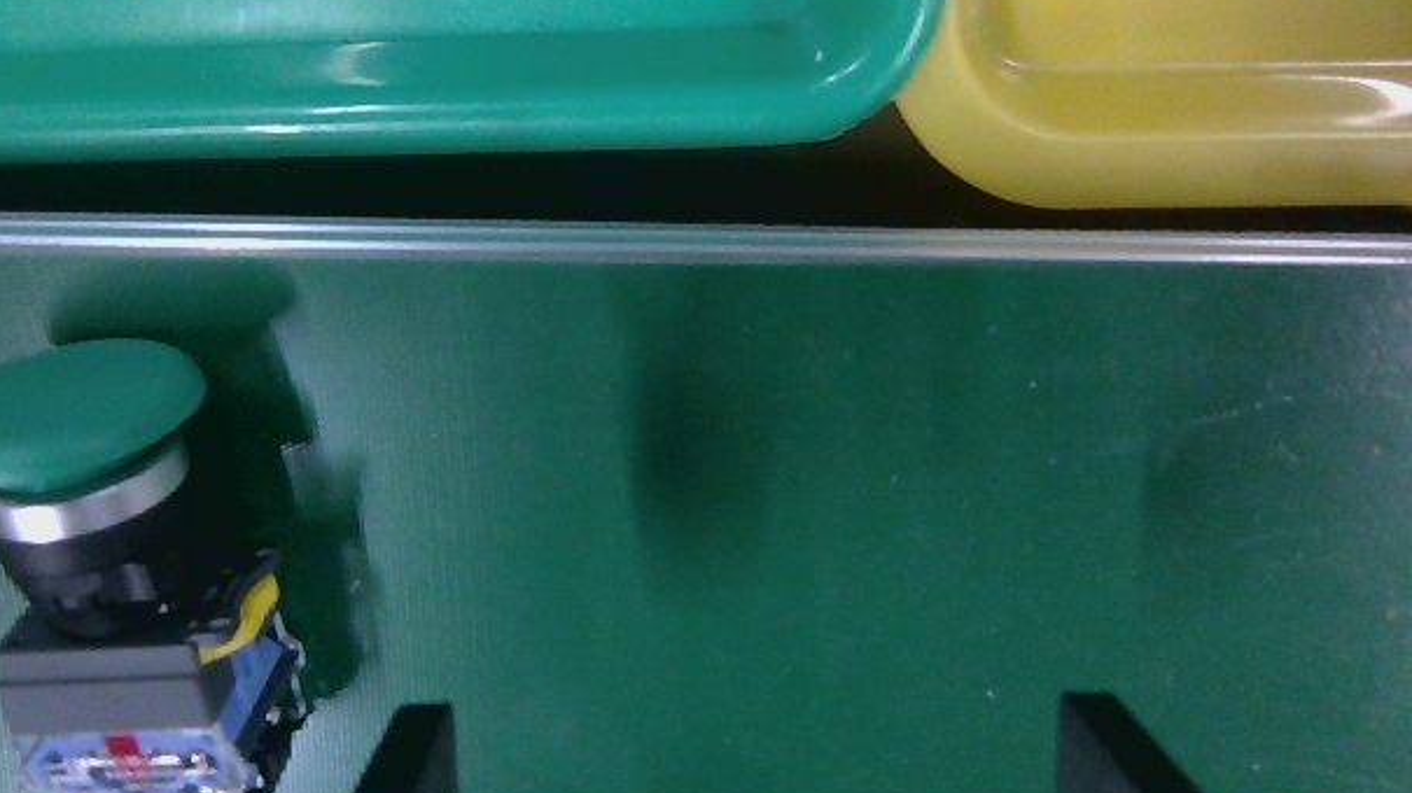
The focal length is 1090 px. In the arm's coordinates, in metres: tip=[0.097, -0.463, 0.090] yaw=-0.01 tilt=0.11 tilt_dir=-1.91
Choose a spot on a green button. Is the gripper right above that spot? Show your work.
Green button: pixel (54, 420)
Where the gripper would land: (744, 649)
Error right in the image ≈ -0.101 m
Error up in the image ≈ 0.047 m
Image right, in the arm's axes = (cos(yaw), sin(yaw)) = (cos(-0.01), sin(-0.01)) = (1.000, -0.010)
Image up, in the arm's axes = (-sin(yaw), cos(yaw)) = (0.010, 1.000)
Move = error right × image right + error up × image up = -0.101 × (1.000, -0.010) + 0.047 × (0.010, 1.000) = (-0.101, 0.048) m
New position = tip + move = (0.097, -0.463) + (-0.101, 0.048) = (-0.004, -0.415) m
Length of the move = √((-0.101)² + 0.048²) = 0.112 m
Lined up (within 0.02 m)? 0.112 ≥ 0.02, so no
